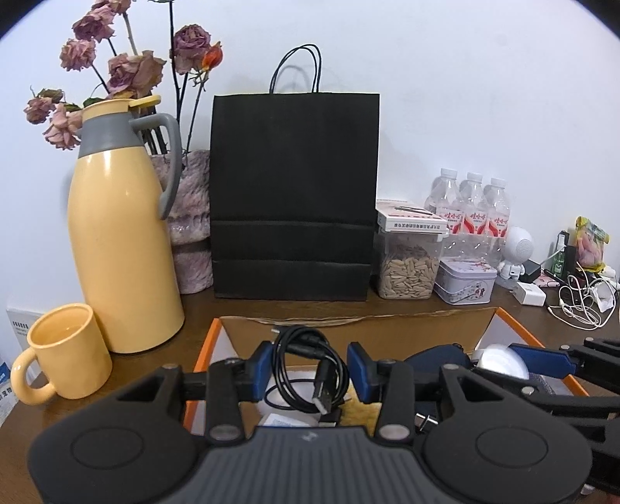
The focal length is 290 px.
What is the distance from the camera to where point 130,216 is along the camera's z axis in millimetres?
268

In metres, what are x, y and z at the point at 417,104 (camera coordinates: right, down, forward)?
(0.200, -0.332, 0.446)

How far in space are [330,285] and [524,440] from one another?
41.3 cm

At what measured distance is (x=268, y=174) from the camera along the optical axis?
40.0cm

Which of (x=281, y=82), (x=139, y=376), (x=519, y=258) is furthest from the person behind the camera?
(x=519, y=258)

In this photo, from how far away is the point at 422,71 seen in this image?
41.5 centimetres

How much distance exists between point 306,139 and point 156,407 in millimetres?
395

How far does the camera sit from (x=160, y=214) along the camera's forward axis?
0.294m

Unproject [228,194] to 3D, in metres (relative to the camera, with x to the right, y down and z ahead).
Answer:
(-0.125, -0.129, 0.408)

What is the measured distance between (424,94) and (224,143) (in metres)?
0.383

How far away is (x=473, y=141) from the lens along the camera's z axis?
469 millimetres

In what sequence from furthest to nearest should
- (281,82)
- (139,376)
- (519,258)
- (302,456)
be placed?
(519,258)
(281,82)
(139,376)
(302,456)

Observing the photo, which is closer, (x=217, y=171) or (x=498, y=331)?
(x=498, y=331)

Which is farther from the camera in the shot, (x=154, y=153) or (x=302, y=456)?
(x=154, y=153)

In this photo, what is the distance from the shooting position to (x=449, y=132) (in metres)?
0.465

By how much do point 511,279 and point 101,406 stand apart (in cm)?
69.6

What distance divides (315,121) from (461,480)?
16.68 inches

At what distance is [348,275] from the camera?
17.72 inches

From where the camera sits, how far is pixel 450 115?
1.478 feet

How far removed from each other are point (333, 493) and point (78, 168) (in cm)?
37.5

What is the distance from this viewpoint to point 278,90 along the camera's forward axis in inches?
17.17

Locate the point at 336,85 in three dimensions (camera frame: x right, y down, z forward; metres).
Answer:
(0.045, -0.352, 0.434)

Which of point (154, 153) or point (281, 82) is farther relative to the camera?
point (281, 82)
